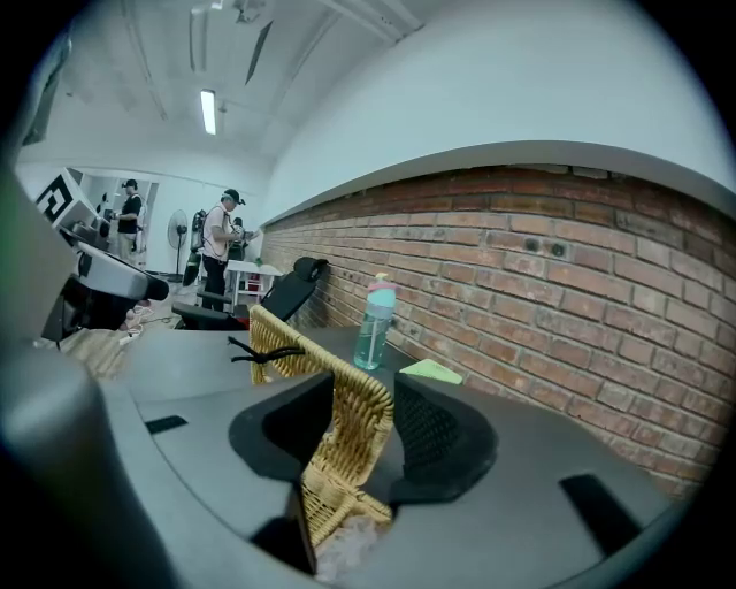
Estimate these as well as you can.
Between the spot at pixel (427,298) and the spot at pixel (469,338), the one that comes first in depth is the spot at pixel (469,338).
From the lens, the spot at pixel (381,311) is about 0.448 m away.
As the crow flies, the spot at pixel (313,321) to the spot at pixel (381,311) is 0.885 m.
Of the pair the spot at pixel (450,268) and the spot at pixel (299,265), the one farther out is the spot at pixel (299,265).
